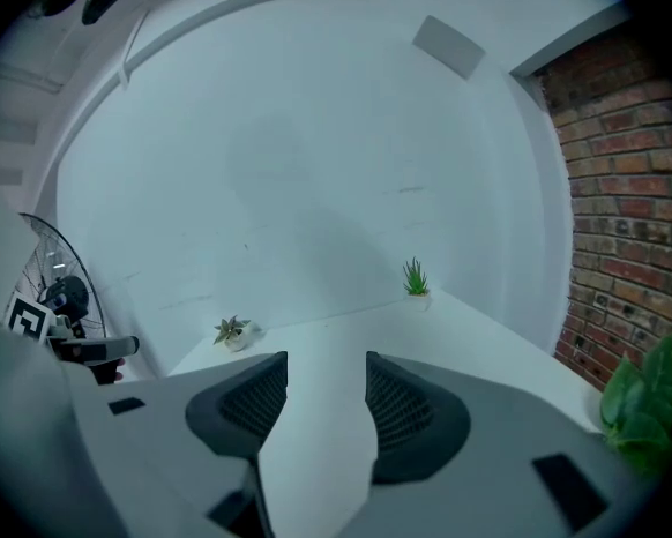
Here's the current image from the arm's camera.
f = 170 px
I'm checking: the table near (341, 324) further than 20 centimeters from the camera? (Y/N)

Y

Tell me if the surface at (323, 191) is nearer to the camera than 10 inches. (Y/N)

N

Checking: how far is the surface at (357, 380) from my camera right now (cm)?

26.4

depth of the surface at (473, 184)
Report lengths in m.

0.431

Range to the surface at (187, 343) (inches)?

19.0

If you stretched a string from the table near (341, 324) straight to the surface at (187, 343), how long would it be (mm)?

563

